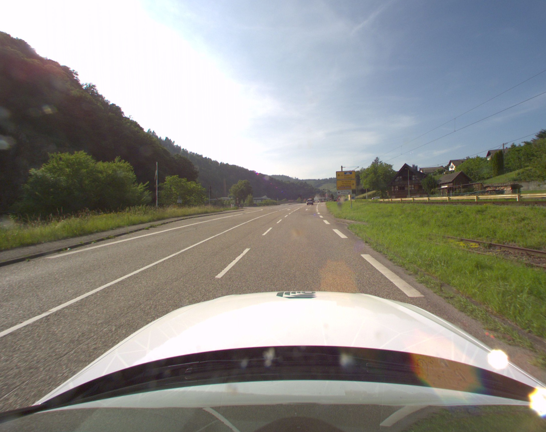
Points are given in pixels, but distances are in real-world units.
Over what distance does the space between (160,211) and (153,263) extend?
15.5 m

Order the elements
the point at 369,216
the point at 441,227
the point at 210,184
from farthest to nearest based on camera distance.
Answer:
the point at 210,184 → the point at 369,216 → the point at 441,227

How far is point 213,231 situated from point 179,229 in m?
2.32

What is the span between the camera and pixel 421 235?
27.7 ft

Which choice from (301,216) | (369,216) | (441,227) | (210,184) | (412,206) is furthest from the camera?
(210,184)

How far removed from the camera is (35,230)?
9531mm

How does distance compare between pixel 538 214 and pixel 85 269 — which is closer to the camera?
pixel 85 269

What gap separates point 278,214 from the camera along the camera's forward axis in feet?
80.0

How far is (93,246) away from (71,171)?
21070 millimetres

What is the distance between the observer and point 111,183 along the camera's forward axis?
27870 mm

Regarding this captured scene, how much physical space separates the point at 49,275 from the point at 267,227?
8707mm

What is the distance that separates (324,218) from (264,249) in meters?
11.8

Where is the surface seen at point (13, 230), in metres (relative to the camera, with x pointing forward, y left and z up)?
(9.20, 8.98, -0.44)

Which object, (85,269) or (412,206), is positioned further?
(412,206)

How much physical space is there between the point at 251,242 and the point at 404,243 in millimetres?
4883

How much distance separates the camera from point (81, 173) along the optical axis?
79.1 feet

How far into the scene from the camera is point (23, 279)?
4.97 metres

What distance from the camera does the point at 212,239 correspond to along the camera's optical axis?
9.33m

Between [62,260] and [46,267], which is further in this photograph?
[62,260]

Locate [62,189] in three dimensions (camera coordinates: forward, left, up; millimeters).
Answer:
(23999, 19539, 2551)

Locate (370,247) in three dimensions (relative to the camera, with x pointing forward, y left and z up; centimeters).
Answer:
(712, -300, -95)

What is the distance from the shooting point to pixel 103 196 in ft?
86.5

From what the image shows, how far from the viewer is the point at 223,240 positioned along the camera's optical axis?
8.99 meters
